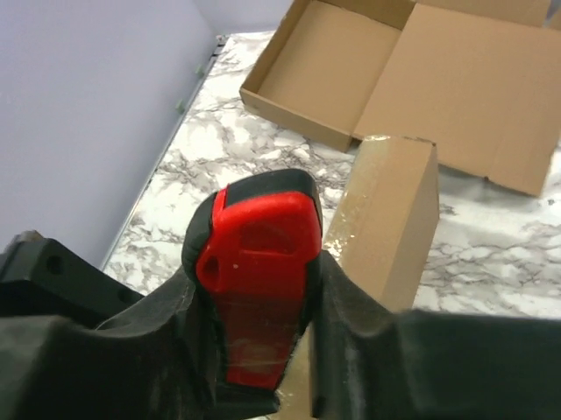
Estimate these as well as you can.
distance between the surface at (415, 259) and the surface at (330, 189) ... 202 mm
closer one (the surface at (184, 143), the surface at (415, 259)) ... the surface at (415, 259)
the surface at (416, 196) camera depth ... 285 mm
the surface at (21, 23) distance from lens ... 507 mm
the surface at (132, 167) depth (from camera) ... 717 mm
the surface at (21, 23) ↔ the surface at (416, 196) distance ... 610 mm
depth of the surface at (328, 42) ... 590 mm
